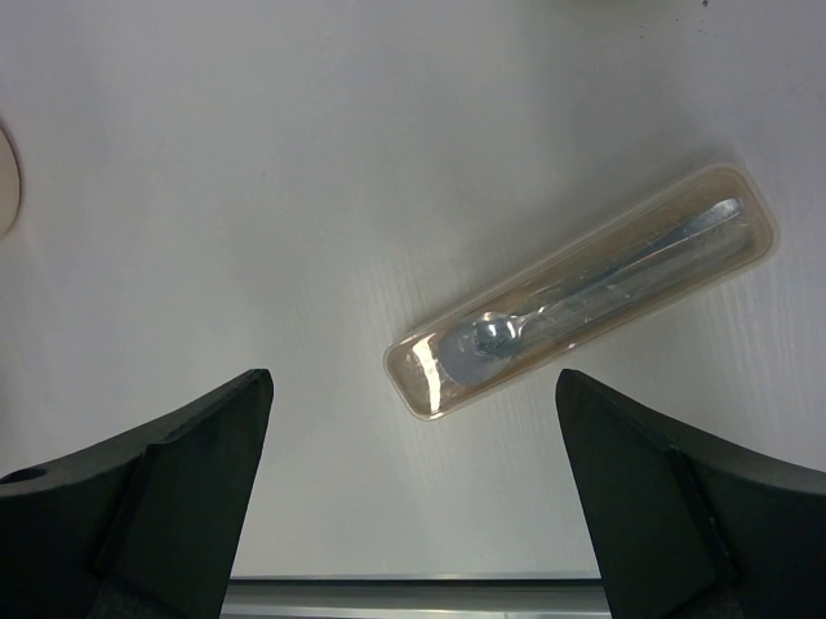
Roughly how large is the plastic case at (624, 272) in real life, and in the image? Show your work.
True span ≈ 20.1 cm
Opposite edges: (402, 394), (760, 198)
Span in the image = √((760 - 402)² + (394 - 198)²) = 408 px
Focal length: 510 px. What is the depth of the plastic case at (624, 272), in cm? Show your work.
Distance = focal length · true span / span in the image = 510 · 20.1 / 408 = 25.1 cm
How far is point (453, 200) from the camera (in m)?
0.281
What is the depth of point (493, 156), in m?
0.269
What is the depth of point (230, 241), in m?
0.332
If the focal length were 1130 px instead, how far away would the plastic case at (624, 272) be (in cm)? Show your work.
Distance = focal length · true span / span in the image = 1130 · 20.1 / 408 = 55.7 cm
